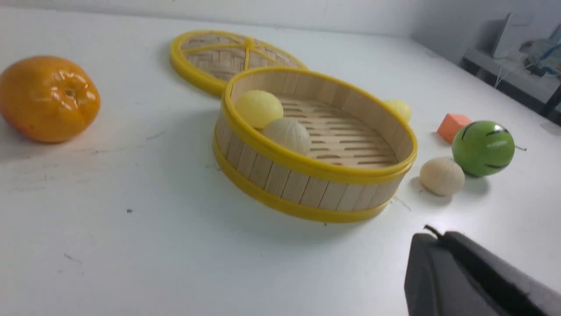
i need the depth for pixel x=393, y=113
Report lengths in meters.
It's about 0.492 meters away.
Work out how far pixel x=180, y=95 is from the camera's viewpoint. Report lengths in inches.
20.2 inches.
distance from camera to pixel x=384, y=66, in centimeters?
About 83.8 centimeters from the camera.
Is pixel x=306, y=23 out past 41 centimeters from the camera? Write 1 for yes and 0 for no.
1
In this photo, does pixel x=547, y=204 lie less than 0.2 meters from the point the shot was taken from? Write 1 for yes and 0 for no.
0
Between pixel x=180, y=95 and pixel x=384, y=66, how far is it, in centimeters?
It comes to 48.9 centimeters.
